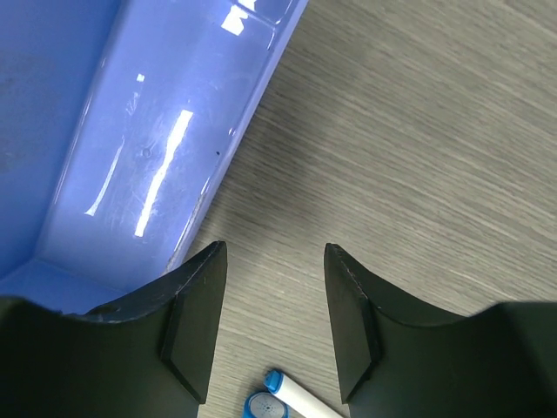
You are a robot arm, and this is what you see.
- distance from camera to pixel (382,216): 18.6 cm
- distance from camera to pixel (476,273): 19.9 cm
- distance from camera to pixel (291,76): 16.5 cm
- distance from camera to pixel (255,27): 15.5 cm
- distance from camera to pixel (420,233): 19.0 cm
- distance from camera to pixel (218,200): 18.0 cm
